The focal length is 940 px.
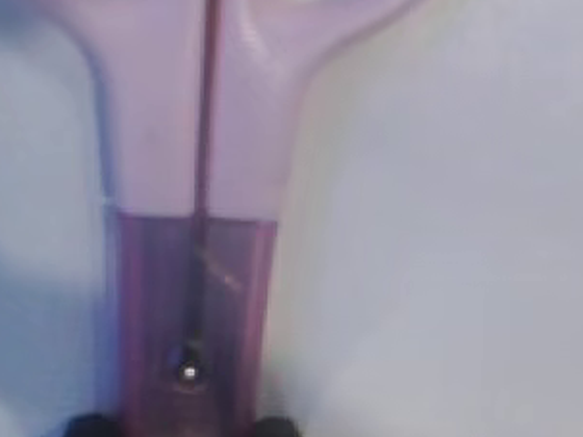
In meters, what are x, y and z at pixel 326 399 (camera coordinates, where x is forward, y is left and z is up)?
(0.120, -0.004, -0.023)

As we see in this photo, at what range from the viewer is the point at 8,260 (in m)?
0.11

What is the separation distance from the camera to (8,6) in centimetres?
10.0

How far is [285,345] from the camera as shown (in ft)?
0.38

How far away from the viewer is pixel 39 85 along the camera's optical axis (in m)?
0.10

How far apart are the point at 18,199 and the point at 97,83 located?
17 mm

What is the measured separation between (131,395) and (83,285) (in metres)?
0.01

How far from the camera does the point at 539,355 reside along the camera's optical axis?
4.83 inches

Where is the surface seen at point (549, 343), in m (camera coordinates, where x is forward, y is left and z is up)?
(0.122, -0.031, -0.015)

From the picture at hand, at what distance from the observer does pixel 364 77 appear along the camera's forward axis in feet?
0.36

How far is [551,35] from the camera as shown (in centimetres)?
11.1

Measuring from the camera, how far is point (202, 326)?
11.1 cm

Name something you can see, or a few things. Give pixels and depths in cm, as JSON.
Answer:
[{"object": "pink scissors", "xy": [202, 208], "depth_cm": 10.7}, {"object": "white worktop", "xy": [551, 289], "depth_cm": 12.0}]

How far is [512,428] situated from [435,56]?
0.05m
